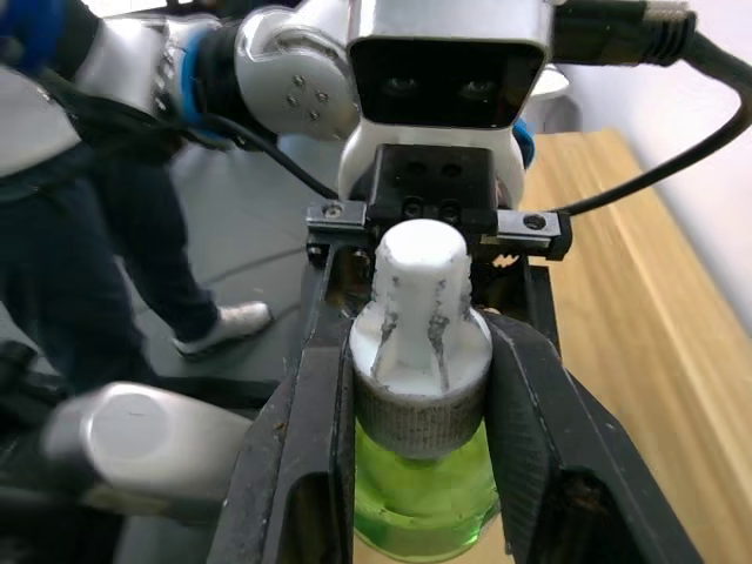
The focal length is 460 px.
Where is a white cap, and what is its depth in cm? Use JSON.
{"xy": [418, 340], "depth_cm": 7.5}
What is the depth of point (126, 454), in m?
0.32
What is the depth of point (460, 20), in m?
0.09
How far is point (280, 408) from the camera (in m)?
0.07
